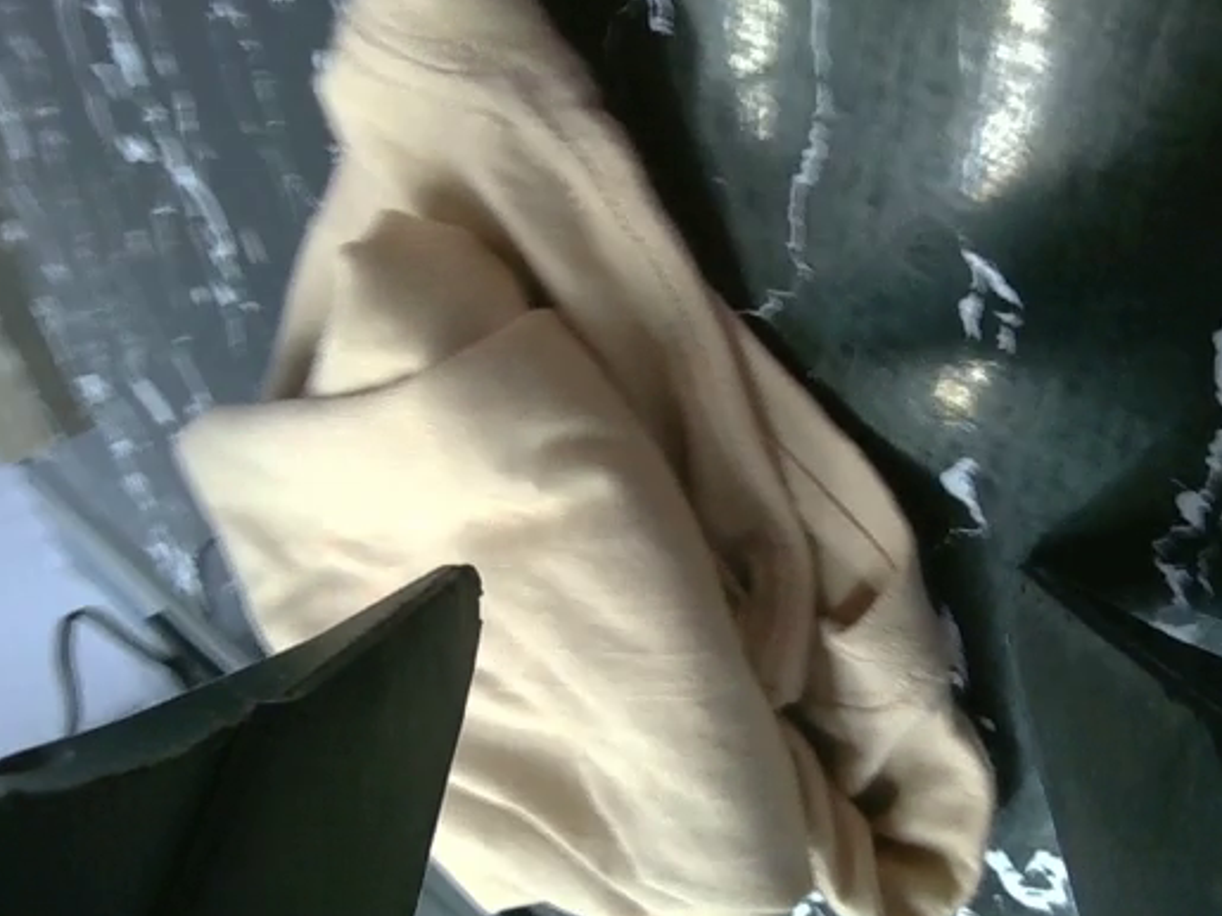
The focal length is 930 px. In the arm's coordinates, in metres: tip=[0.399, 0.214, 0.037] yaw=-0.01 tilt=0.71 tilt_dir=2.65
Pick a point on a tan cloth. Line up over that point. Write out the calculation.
Tan cloth: at (717, 732)
Going straight down, the gripper lands at: (820, 515)
Gap right in the picture ≈ -0.003 m
Gap up in the picture ≈ -0.033 m
Picture right, in the arm's axes = (cos(yaw), sin(yaw)) = (cos(-0.01), sin(-0.01)) = (1.000, -0.010)
Picture up, in the arm's axes = (-sin(yaw), cos(yaw)) = (0.010, 1.000)
Move = gap right × picture right + gap up × picture up = -0.003 × (1.000, -0.010) + (-0.033) × (0.010, 1.000) = (-0.003, -0.033) m
New position = tip + move = (0.399, 0.214) + (-0.003, -0.033) = (0.396, 0.181) m
Distance to move = √((-0.003)² + (-0.033)²) = 0.033 m
Lined up already (within 0.02 m)? 0.033 ≥ 0.02, so no
